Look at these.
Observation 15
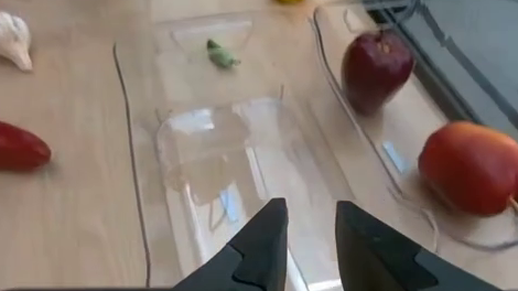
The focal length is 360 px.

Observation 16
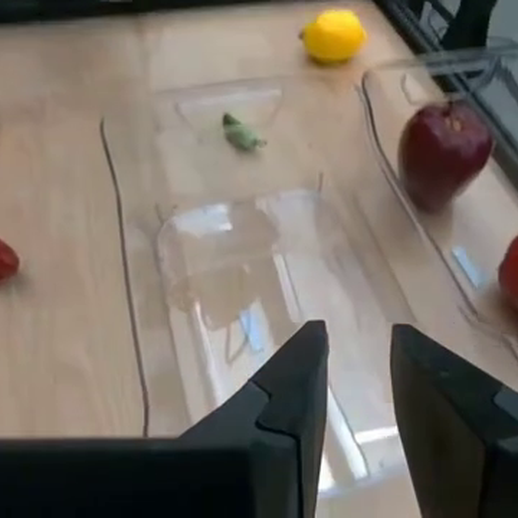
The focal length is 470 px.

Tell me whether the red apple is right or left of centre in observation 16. right
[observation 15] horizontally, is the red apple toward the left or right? right
